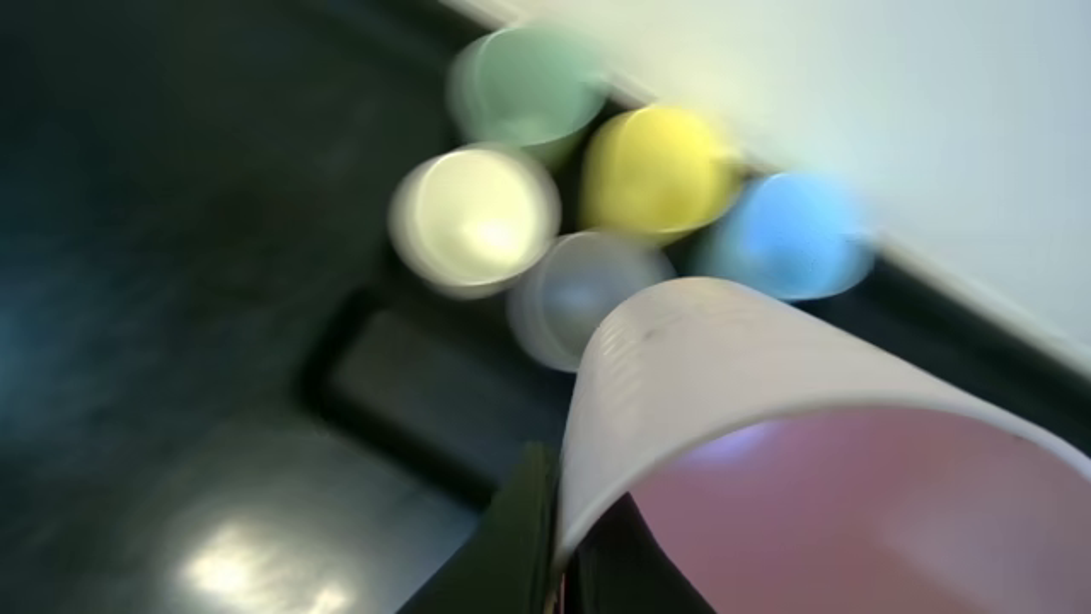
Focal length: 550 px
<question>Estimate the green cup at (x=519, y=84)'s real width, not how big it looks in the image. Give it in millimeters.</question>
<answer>The green cup at (x=519, y=84): about 84 mm.</answer>
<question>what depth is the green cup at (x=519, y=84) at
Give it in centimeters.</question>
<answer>It's about 32.0 cm away.</answer>
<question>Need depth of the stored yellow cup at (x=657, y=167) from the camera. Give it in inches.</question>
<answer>Roughly 12.4 in.</answer>
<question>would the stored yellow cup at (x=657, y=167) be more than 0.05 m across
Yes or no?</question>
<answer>yes</answer>
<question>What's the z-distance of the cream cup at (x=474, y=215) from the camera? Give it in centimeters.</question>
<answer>Depth: 29.9 cm.</answer>
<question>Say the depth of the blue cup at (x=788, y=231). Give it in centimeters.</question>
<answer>Roughly 31.9 cm from the viewpoint.</answer>
